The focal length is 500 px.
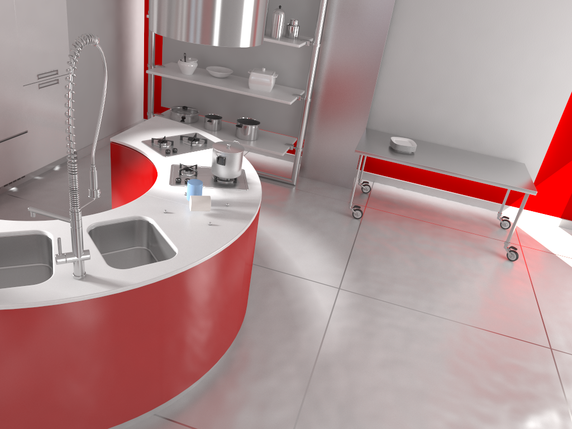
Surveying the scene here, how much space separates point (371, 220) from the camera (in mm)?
4715

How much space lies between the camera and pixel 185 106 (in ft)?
17.2

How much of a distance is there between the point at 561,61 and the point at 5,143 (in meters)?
4.76

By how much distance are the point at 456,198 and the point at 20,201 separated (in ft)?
14.0

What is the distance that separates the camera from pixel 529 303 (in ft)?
12.7

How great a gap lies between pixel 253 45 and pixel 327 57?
2.25 metres

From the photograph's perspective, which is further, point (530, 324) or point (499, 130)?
point (499, 130)

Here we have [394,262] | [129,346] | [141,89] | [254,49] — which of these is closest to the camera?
[129,346]

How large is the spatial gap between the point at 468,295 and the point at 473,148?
1.68 m

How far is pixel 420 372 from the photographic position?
302cm

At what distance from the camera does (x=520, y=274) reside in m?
4.23

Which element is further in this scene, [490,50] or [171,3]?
[490,50]

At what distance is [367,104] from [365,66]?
0.36 meters

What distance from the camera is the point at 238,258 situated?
254 centimetres

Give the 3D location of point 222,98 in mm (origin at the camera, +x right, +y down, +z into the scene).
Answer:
(-689, -1249, 5340)

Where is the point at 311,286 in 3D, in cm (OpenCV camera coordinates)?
(19, 53, 365)

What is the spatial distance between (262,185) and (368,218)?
1133 mm

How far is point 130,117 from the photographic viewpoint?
227 inches

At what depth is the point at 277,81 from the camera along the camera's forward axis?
5091 mm

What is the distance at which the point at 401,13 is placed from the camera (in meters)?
4.51

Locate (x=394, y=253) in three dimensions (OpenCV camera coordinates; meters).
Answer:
(0.93, 0.33, 4.24)

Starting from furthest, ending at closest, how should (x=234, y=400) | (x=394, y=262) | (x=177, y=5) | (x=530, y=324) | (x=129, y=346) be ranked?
(x=394, y=262), (x=530, y=324), (x=234, y=400), (x=177, y=5), (x=129, y=346)

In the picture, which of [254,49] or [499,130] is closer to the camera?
[499,130]
